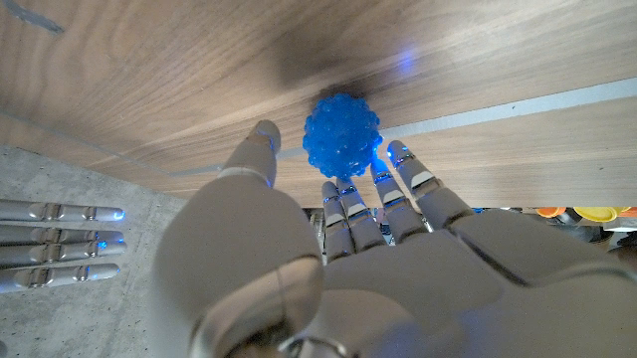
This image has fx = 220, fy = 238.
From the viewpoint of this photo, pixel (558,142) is twenty-one centimetres away.
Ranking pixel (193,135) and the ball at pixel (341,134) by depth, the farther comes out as pixel (193,135).
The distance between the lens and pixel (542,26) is twelve centimetres.
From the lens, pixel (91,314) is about fifty-six centimetres away.
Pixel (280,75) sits eighteen centimetres from the camera.
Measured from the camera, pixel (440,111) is nineteen centimetres away.
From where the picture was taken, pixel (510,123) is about twenty centimetres away.
